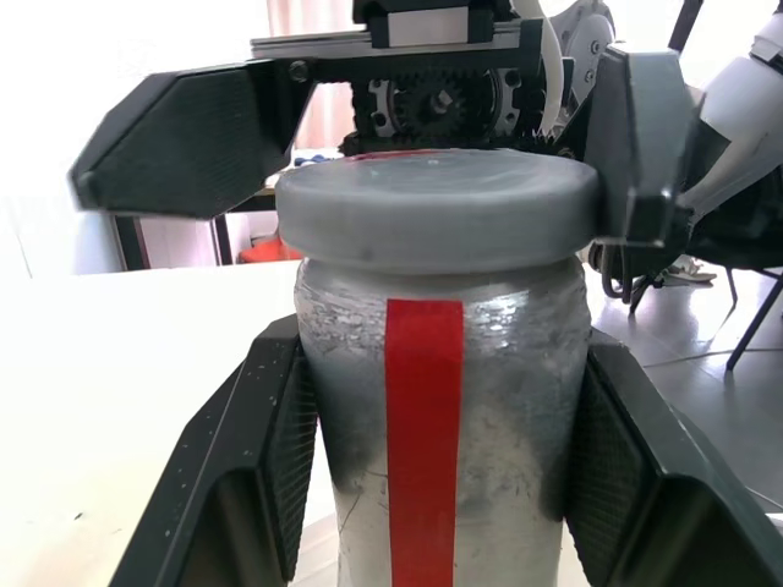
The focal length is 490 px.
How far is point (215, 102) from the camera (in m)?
0.09
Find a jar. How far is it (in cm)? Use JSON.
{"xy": [441, 440], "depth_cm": 6.5}
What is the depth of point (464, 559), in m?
0.07
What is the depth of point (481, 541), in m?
0.07
